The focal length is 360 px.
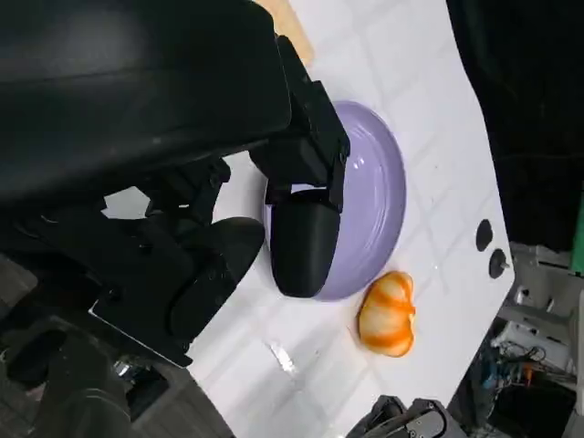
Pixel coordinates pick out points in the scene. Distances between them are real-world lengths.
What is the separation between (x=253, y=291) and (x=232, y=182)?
0.335ft

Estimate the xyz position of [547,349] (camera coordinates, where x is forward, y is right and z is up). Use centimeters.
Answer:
(168.2, 118.9, -61.6)

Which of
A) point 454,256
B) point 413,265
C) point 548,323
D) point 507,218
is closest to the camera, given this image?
point 413,265

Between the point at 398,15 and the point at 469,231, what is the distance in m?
0.346

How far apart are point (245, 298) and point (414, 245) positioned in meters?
0.263

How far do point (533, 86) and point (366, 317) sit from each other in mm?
620

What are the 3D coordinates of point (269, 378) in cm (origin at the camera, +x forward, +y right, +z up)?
(35.2, -2.7, -15.6)

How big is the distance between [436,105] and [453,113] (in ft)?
0.147

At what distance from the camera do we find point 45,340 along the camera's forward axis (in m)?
0.562

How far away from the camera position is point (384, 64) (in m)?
0.401

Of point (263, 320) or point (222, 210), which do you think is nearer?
point (222, 210)

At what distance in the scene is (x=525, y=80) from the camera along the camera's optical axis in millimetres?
712

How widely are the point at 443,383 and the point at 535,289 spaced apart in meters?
1.823

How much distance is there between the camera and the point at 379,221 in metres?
0.411

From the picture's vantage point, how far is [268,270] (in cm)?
33.5

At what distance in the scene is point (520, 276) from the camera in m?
1.871

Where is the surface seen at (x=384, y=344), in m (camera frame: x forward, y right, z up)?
(0.412, 0.101, -0.143)

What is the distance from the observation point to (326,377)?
15.93 inches

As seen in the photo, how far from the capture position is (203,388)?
307 millimetres

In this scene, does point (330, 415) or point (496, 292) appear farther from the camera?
point (496, 292)

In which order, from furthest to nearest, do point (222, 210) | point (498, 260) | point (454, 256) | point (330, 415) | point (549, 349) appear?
point (549, 349) > point (498, 260) > point (454, 256) > point (330, 415) > point (222, 210)

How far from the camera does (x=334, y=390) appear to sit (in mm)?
417

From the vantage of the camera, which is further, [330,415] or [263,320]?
[330,415]
